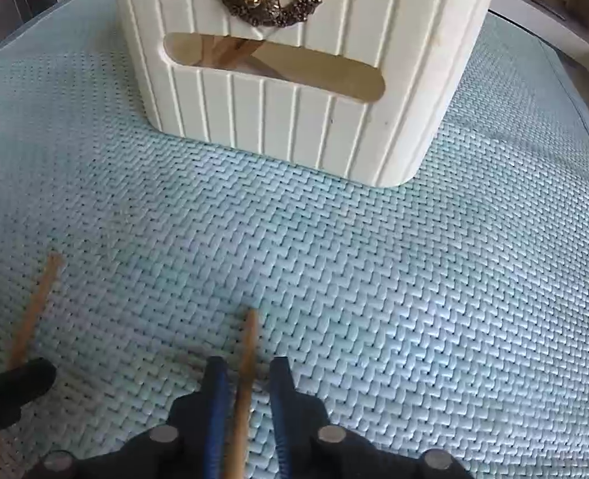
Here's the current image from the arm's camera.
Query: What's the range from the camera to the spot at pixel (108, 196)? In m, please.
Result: 0.158
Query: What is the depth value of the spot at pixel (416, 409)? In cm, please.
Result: 12.0
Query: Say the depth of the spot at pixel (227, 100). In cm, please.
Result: 15.1
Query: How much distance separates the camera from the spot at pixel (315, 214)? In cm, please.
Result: 16.1
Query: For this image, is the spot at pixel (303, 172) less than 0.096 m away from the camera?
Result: No
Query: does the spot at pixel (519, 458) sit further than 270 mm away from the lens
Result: No
